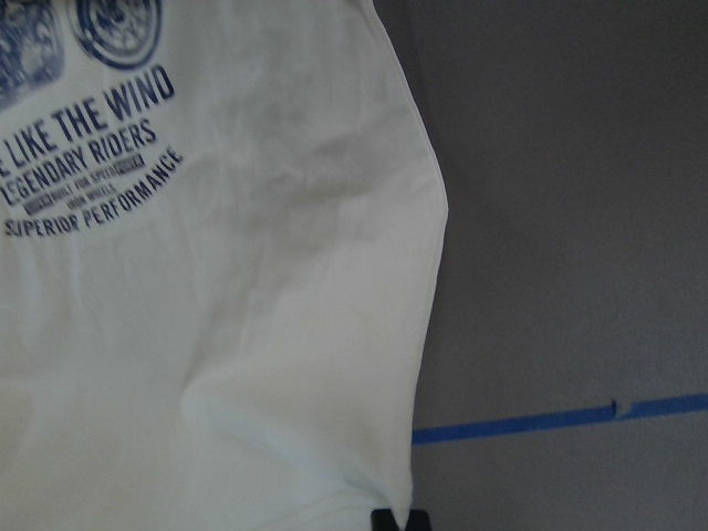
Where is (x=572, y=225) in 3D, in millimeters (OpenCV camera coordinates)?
(108, -19, 254)

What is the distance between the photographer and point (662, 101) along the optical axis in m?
0.228

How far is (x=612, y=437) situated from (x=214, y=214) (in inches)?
9.88

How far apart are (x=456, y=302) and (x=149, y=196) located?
18.5 cm

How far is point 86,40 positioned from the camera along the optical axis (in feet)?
0.904

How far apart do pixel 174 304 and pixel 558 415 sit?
8.93 inches

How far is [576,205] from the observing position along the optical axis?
0.820ft

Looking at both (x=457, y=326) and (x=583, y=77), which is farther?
(x=457, y=326)

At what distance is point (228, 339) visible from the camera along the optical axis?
28.9 cm

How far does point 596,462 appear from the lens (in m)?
0.279

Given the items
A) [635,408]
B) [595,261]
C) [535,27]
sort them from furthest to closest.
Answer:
1. [635,408]
2. [595,261]
3. [535,27]

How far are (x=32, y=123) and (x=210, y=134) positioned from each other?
103mm

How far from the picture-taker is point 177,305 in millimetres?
301

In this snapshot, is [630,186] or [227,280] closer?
[630,186]

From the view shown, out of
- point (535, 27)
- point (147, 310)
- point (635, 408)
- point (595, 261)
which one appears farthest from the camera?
point (147, 310)

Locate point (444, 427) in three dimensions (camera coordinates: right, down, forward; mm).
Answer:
(52, 96, 301)

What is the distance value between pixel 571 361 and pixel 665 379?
48 mm

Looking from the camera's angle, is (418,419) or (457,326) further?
(418,419)

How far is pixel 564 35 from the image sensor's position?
227 millimetres

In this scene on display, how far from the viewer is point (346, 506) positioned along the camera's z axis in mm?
230

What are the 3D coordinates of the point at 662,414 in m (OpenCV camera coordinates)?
(0.167, 0.082, 0.277)

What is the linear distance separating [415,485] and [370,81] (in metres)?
0.230

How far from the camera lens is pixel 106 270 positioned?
0.308 meters
